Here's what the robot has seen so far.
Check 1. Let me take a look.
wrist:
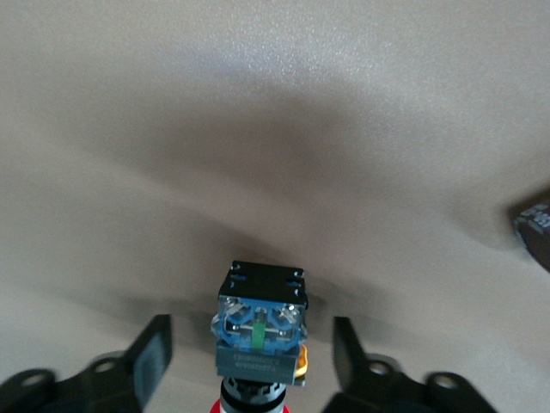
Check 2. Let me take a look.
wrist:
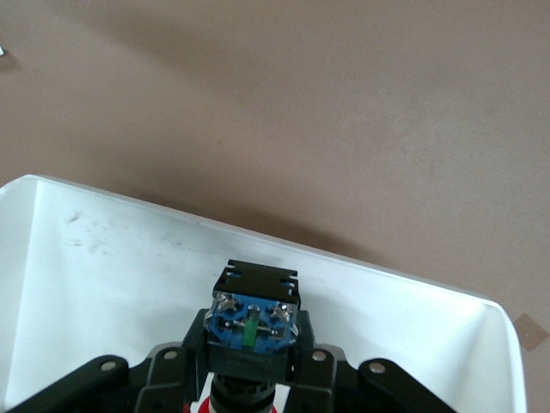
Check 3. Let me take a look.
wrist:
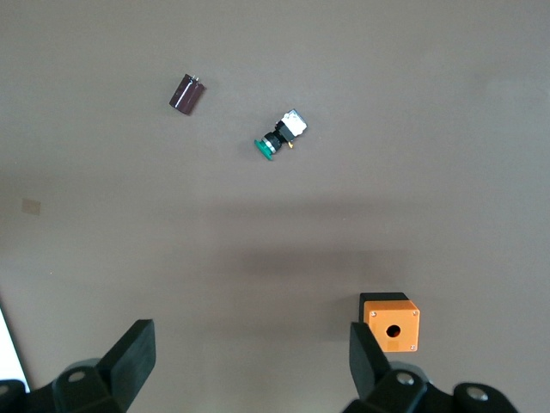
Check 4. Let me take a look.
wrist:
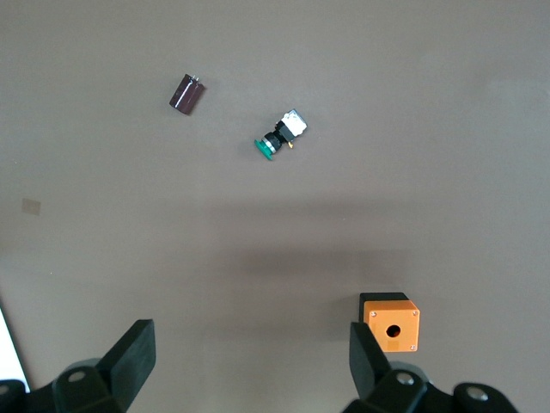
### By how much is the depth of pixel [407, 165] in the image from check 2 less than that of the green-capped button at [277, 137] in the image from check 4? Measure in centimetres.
20.0 cm

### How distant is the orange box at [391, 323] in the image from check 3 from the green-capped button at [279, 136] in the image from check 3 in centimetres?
32.9 cm

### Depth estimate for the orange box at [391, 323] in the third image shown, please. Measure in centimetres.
50.4 cm

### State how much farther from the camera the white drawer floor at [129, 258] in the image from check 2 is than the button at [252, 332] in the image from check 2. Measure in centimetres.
5.2 cm

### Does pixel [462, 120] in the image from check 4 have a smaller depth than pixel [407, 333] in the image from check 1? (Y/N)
N

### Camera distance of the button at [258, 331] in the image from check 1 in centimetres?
12.7 cm

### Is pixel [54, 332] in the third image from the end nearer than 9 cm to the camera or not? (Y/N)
N

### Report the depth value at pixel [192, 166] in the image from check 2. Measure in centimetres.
32.2 cm

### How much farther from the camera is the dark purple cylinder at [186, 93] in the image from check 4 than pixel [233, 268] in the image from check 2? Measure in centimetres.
33.4 cm

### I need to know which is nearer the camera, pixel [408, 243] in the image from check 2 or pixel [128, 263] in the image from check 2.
pixel [128, 263] in the image from check 2

